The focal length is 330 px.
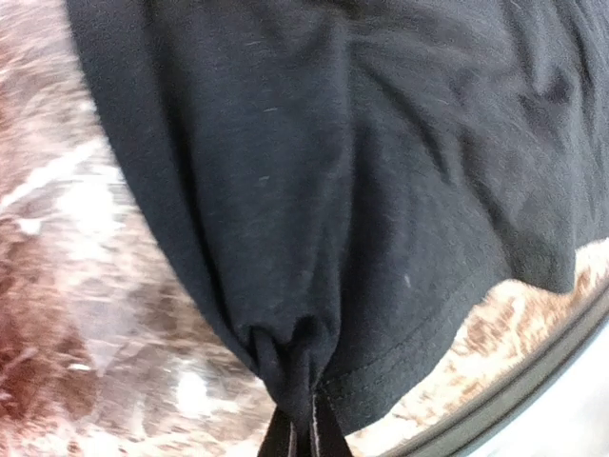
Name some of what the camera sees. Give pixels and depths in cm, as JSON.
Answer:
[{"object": "fabric", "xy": [295, 352], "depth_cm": 11.0}]

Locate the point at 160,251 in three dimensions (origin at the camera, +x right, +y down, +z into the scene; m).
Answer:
(-0.049, 0.008, 0.110)

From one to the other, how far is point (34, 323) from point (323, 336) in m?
0.119

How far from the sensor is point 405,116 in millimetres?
126

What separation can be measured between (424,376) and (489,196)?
93 millimetres

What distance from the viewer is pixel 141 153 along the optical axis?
0.105 m

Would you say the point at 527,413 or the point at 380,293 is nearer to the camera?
the point at 380,293

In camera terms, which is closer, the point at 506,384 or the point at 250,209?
the point at 250,209

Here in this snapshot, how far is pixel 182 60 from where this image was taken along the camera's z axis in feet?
0.340

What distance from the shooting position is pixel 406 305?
0.130 meters

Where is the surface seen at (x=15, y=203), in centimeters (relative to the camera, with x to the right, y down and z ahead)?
(-10.9, -1.0, 9.4)

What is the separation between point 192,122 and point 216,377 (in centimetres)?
9.8

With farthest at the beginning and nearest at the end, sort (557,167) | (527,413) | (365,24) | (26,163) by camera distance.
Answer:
(527,413) > (557,167) > (365,24) > (26,163)

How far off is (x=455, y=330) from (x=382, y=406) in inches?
2.01

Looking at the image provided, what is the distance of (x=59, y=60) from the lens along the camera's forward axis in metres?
0.092

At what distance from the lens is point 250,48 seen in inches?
4.29

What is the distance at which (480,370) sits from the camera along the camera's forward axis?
0.501 ft

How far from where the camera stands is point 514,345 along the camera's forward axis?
15.8cm
